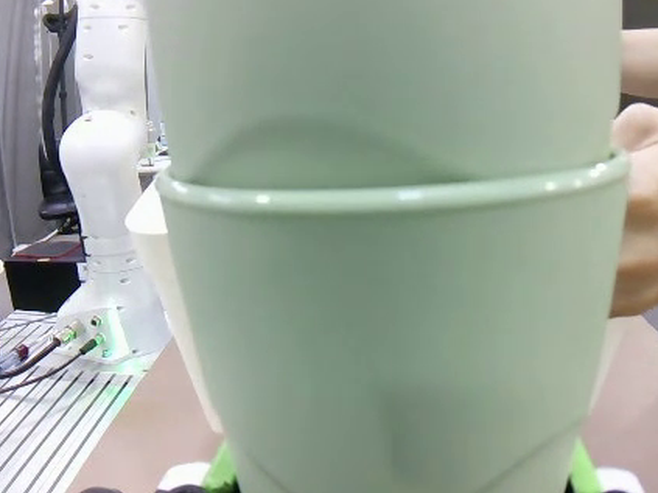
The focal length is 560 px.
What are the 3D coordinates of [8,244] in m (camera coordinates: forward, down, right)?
(4.049, -0.021, -2.637)

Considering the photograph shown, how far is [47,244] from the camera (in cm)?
272.9

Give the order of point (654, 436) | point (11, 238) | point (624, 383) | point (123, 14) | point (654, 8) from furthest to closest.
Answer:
point (654, 8) > point (11, 238) > point (123, 14) > point (624, 383) > point (654, 436)

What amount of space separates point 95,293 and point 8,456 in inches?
12.72

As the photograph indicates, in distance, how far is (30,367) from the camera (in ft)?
2.582

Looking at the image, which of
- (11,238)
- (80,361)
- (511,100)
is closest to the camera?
(511,100)

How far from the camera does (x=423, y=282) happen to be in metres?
0.062

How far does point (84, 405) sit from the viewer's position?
0.760 m

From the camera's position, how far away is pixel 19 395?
2.533 ft

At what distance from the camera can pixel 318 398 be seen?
71 millimetres

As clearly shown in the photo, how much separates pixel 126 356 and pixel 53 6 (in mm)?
2048

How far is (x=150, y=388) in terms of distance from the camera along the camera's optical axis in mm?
544

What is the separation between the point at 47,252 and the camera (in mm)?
2447

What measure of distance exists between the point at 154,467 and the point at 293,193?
0.432 meters

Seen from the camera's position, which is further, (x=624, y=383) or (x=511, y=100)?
(x=624, y=383)

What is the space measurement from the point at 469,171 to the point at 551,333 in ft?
0.084

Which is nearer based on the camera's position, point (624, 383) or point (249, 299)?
point (249, 299)

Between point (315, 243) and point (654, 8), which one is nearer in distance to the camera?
point (315, 243)

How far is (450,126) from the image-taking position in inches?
2.29

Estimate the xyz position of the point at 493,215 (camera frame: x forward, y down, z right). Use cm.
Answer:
(5.9, -0.3, 1.8)

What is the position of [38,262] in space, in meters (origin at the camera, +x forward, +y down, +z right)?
(2.277, 0.066, -1.316)

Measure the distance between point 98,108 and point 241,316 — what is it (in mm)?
826

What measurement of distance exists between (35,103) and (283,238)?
5251 mm
